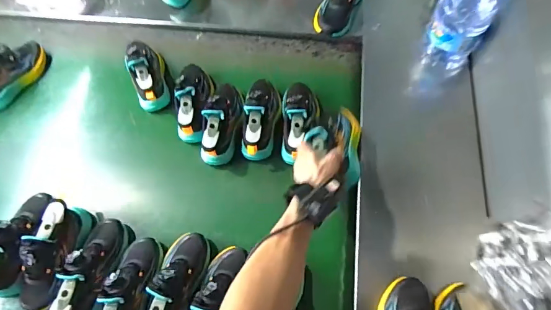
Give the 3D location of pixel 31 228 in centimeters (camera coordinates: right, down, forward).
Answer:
(-45.0, 13.5, 67.6)

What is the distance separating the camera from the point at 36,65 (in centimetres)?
85.5

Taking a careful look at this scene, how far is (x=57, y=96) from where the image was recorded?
89.9 cm

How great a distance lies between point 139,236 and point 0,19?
721 mm

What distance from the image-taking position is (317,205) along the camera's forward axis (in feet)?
1.454

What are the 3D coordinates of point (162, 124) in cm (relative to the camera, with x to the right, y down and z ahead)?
(-26.1, -7.2, 83.8)

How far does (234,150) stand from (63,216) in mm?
344

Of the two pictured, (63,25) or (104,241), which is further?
(63,25)

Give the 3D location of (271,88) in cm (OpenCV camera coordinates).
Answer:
(-0.8, -15.1, 81.9)

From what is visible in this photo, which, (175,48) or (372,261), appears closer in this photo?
(372,261)

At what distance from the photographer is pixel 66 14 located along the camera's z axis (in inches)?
37.30

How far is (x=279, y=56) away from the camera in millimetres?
891

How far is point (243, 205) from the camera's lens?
0.738 metres

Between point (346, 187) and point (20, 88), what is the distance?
0.766m

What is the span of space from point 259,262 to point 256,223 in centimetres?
32.2

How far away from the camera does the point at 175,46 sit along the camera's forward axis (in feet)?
2.915

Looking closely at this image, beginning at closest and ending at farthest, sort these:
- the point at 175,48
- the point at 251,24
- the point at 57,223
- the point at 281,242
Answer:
1. the point at 281,242
2. the point at 57,223
3. the point at 175,48
4. the point at 251,24

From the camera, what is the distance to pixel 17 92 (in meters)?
0.828

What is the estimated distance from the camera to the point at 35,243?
2.058ft

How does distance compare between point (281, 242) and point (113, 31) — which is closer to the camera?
point (281, 242)

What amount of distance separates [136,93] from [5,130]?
1.085ft

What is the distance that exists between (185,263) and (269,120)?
32.5 centimetres

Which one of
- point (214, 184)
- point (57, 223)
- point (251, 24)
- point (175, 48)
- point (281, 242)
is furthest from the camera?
point (251, 24)
